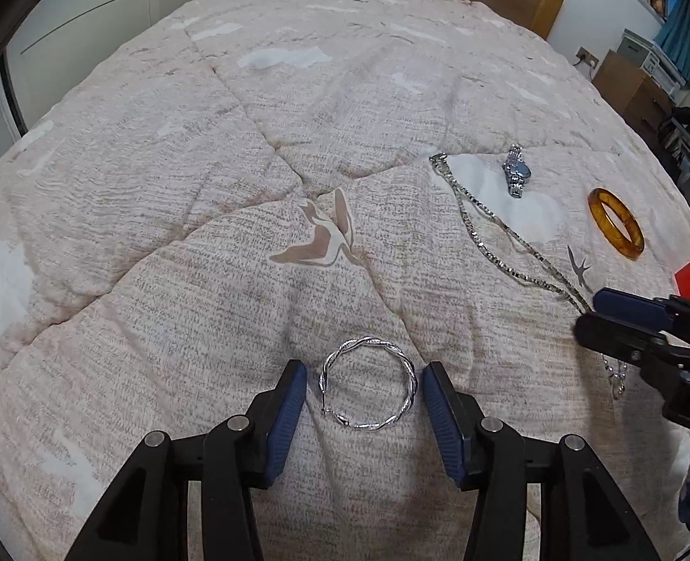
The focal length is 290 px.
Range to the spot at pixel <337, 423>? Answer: 9.3 centimeters
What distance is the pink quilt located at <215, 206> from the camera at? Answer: 12.0 centimeters
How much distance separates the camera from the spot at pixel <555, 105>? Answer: 33.5 centimeters
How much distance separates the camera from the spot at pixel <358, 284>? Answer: 11.3 centimeters
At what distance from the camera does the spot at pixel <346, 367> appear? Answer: 10.1 centimeters
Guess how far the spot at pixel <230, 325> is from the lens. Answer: 10.0 centimeters
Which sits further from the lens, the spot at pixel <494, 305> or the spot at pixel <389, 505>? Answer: the spot at pixel <494, 305>
